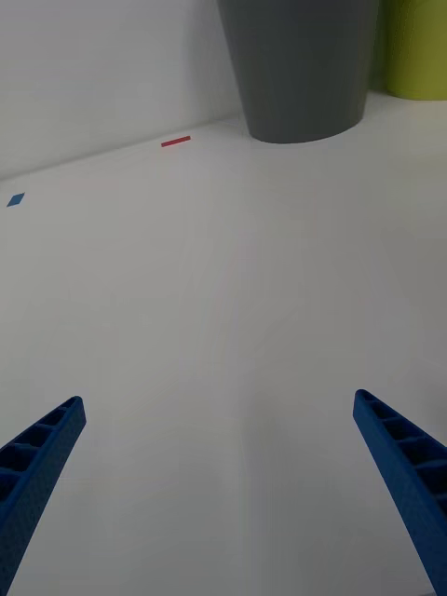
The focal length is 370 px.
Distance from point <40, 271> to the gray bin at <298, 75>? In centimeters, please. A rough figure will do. The gray bin at <298, 75> and point <40, 271> sit about 36 cm from each other.
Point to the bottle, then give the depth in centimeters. I can't answer that: there isn't a bottle in the photo.
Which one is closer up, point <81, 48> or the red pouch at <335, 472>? This photo doesn't show any red pouch.
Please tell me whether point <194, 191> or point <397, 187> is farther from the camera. Of point <194, 191> and point <397, 187>, the more distant from the viewpoint is point <194, 191>.
